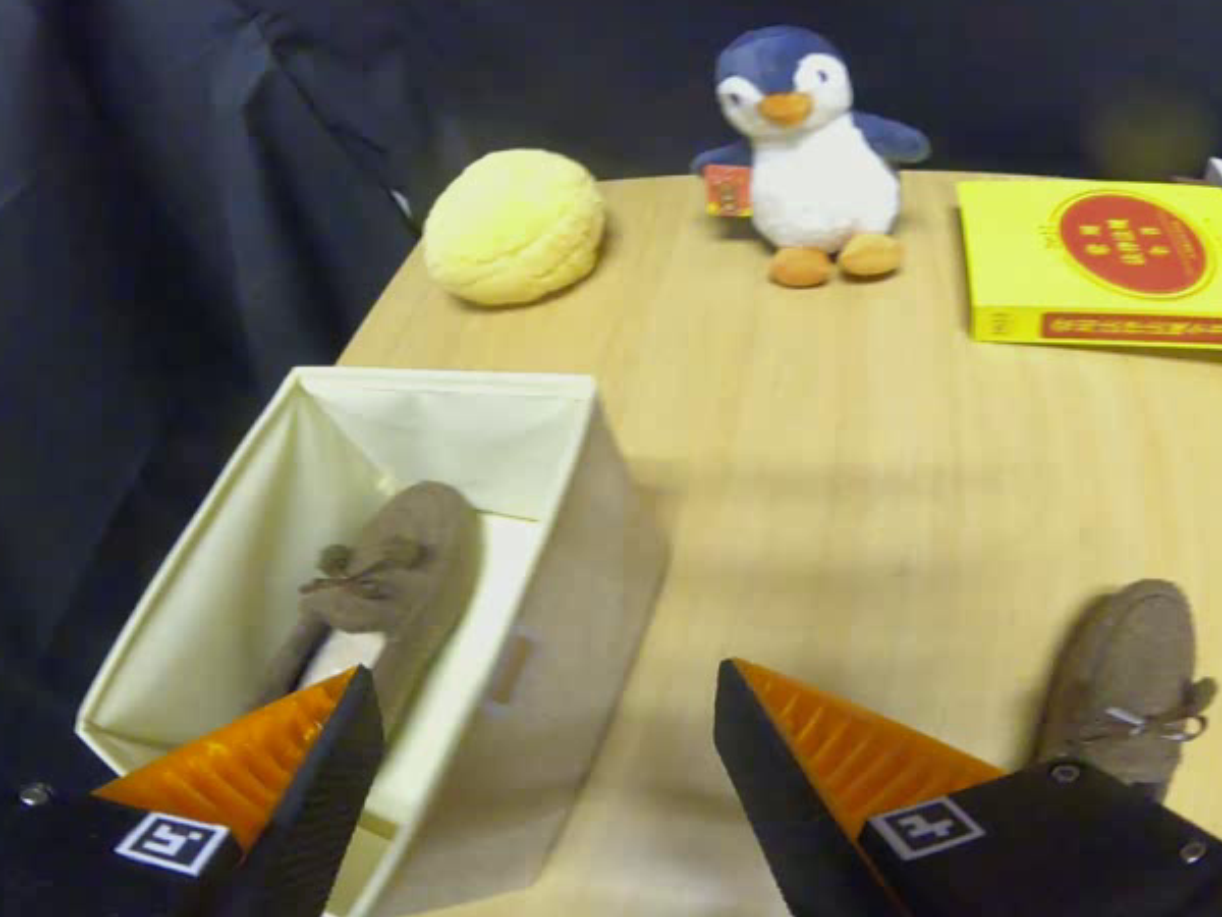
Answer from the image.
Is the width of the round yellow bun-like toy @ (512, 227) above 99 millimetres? Yes
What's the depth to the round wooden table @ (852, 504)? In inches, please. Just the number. 14.5
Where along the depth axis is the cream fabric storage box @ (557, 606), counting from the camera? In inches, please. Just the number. 9.6
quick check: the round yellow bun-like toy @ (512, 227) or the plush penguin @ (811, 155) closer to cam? plush penguin
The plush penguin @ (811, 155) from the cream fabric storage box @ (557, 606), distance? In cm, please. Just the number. 40.0
